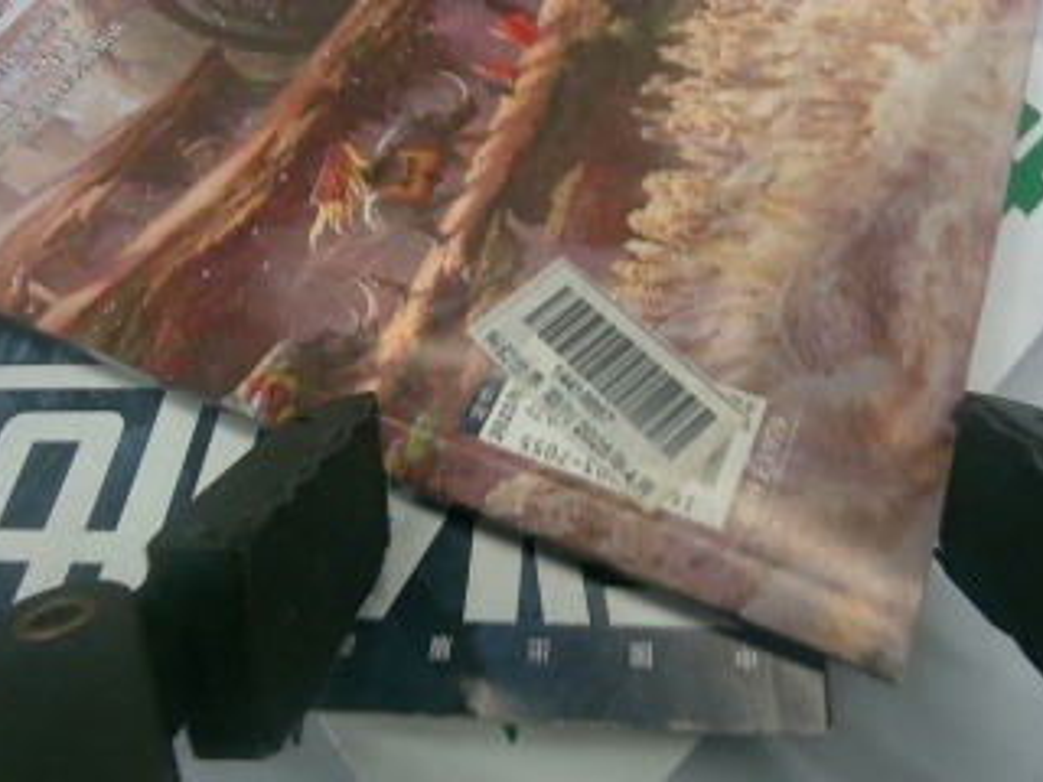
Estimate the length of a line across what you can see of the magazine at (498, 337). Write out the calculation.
Actual span ≈ 14.2 cm
Opposite edges: (70, 337), (969, 337)
Span in the image = 969 − 70 = 899 px
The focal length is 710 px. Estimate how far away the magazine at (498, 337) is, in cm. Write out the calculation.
Distance = focal length × actual span / span in the image = 710 × 14.2 / 899 = 11.2 cm
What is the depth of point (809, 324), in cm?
9.6
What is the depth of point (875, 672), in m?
0.081
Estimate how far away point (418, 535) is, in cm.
9.7
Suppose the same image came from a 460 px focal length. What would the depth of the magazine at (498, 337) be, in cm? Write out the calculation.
Distance = focal length × actual span / span in the image = 460 × 14.2 / 899 = 7.3 cm
